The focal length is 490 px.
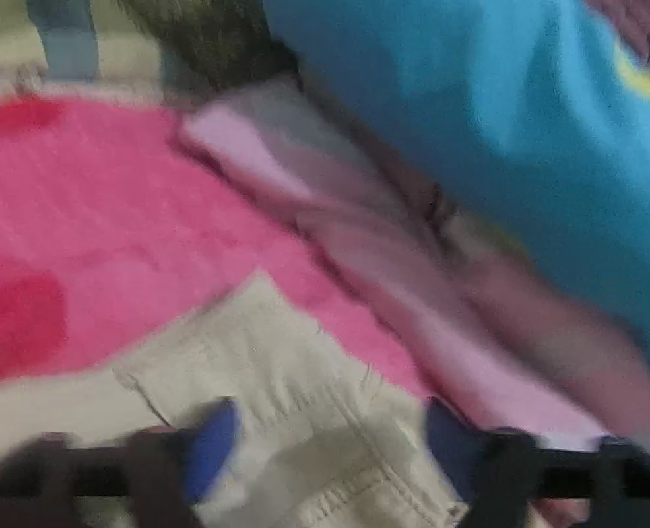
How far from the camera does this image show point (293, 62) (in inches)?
14.16

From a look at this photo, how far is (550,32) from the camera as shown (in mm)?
232

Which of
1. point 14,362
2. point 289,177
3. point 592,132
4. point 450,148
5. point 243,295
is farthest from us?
point 289,177

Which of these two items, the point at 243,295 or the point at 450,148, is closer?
the point at 243,295

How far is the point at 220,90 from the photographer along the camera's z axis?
0.353 metres

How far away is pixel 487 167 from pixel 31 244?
0.744 ft

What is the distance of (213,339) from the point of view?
0.581 ft

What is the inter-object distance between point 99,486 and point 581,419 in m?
0.277

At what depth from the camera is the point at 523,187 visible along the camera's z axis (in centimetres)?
24.9

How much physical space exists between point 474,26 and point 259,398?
0.213 m

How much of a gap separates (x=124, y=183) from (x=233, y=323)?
107 mm

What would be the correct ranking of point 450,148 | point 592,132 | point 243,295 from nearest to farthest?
point 243,295
point 592,132
point 450,148

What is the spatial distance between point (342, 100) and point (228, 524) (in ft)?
0.877

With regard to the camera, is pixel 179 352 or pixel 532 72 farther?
pixel 532 72

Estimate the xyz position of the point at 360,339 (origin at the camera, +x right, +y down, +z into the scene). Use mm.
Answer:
(19, 41, 267)

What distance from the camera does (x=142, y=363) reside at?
0.155m

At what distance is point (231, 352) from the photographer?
17.7 centimetres

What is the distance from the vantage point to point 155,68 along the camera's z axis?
12.58 inches

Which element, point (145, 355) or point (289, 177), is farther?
point (289, 177)

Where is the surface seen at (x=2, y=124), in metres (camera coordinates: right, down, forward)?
(-0.165, -0.074, 0.206)

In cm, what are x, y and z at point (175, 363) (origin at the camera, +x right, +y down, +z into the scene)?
(-5.1, 3.4, 16.2)

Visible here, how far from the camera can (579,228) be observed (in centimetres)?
24.1

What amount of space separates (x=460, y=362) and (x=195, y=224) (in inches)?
6.59
